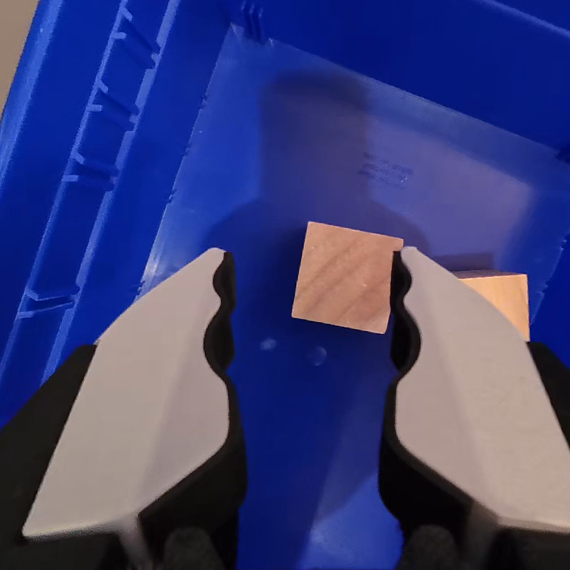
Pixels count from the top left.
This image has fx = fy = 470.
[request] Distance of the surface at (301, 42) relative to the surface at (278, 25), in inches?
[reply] 0.5 inches
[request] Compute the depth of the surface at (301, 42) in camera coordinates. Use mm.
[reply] 210 millimeters
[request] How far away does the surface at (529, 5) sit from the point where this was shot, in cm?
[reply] 13.4 centimeters
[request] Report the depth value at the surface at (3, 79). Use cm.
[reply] 23.1 centimeters
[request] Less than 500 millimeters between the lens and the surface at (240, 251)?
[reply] yes
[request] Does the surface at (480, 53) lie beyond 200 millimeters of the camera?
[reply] no
